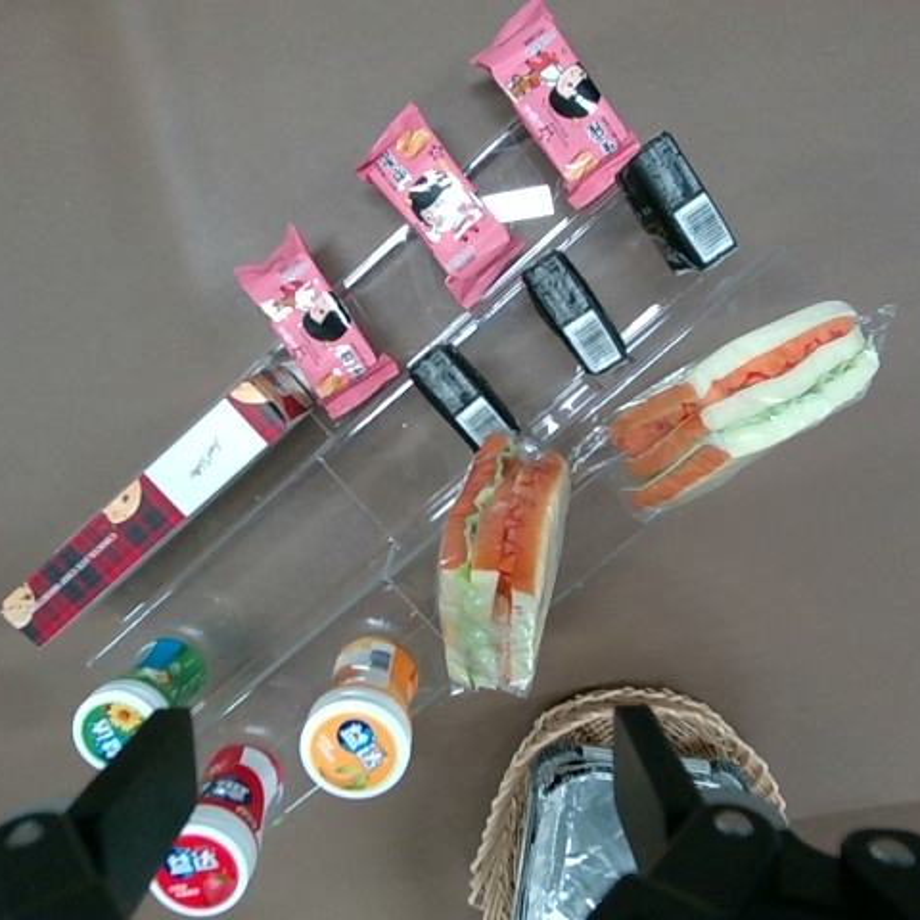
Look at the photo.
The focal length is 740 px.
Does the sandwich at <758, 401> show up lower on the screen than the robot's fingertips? nope
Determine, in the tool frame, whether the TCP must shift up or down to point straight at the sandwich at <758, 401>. up
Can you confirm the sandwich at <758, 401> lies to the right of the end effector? yep
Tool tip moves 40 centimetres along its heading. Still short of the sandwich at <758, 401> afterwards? nope
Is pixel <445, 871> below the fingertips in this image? yep
